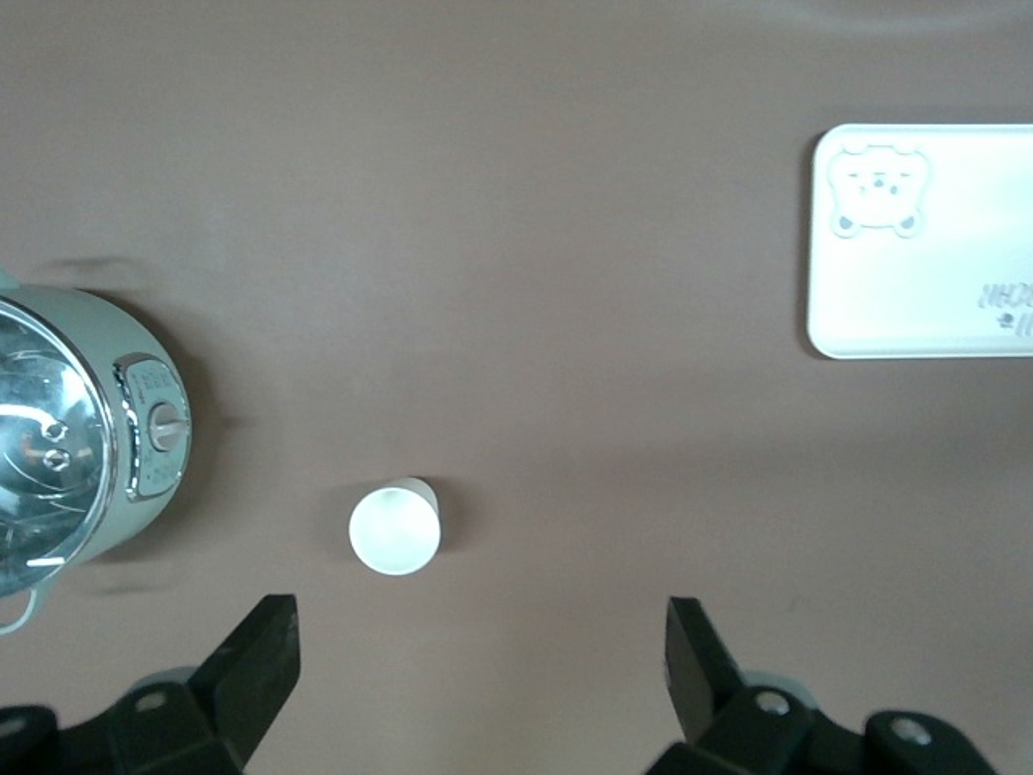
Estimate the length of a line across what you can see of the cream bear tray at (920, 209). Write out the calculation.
Real size ≈ 22.1 cm
Edges: (920, 126), (920, 356)
Size in the image = 356 − 126 = 230 px
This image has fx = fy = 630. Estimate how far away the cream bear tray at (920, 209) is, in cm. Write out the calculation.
Depth = focal length × real size ÷ size in the image = 630 × 22.1 ÷ 230 = 60.5 cm
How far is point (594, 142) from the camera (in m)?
0.589
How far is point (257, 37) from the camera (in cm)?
56.6
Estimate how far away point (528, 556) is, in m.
0.627
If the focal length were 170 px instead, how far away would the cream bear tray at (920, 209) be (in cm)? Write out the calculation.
Depth = focal length × real size ÷ size in the image = 170 × 22.1 ÷ 230 = 16.3 cm
